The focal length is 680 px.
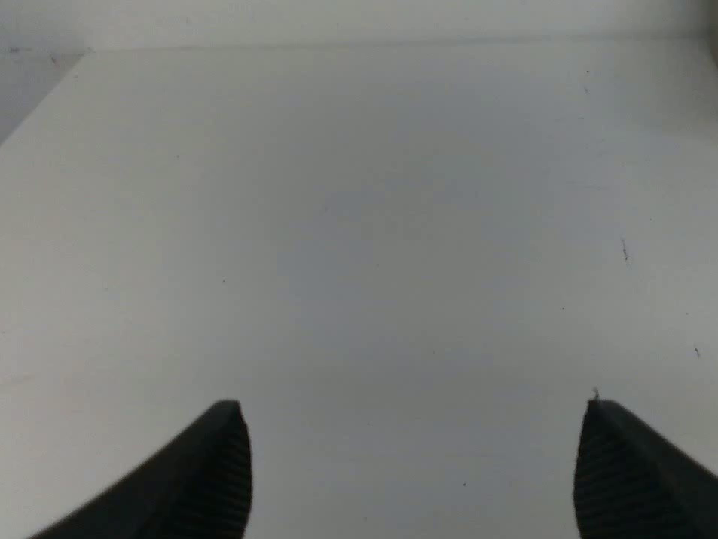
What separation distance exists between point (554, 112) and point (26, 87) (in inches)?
17.63

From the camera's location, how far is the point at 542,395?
0.930ft

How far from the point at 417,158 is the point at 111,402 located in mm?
230

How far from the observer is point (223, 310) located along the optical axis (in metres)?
0.339

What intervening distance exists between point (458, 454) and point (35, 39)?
1.670 ft

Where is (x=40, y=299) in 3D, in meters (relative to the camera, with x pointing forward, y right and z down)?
(0.355, -0.160, 0.015)

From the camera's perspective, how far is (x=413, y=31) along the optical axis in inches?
21.77

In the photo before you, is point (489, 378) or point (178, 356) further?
point (178, 356)

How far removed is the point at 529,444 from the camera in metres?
0.266

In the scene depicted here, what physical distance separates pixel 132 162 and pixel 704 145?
36.2 centimetres

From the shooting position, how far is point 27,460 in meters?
0.282

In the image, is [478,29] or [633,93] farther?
[478,29]

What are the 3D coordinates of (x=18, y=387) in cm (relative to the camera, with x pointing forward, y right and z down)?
(31.1, -15.0, 5.2)

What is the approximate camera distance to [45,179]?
17.43 inches

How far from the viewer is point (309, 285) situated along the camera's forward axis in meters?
0.347

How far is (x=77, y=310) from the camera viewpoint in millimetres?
347

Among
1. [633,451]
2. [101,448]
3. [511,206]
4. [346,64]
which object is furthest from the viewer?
[346,64]

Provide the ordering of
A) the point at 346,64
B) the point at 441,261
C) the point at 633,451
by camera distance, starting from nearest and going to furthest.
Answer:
the point at 633,451, the point at 441,261, the point at 346,64

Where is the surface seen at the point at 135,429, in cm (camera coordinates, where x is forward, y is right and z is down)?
(28.9, -9.2, 6.6)

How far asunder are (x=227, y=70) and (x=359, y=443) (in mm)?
367

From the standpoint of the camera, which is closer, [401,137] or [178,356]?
[178,356]

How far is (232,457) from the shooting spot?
105 mm

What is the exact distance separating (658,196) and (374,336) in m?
0.190
